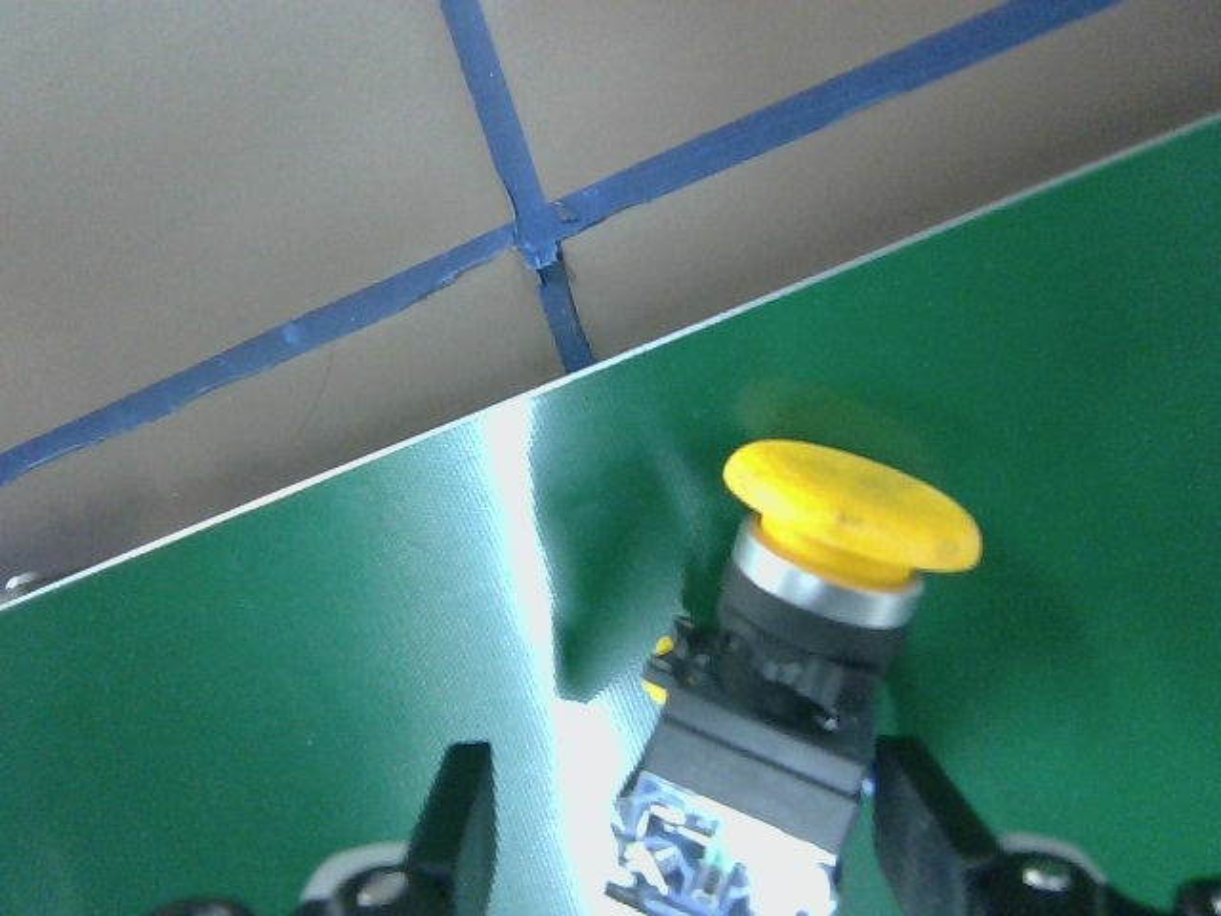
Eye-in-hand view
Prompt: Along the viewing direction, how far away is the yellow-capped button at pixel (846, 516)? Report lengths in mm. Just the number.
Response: 136

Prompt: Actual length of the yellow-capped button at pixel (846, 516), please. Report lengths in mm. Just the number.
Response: 42

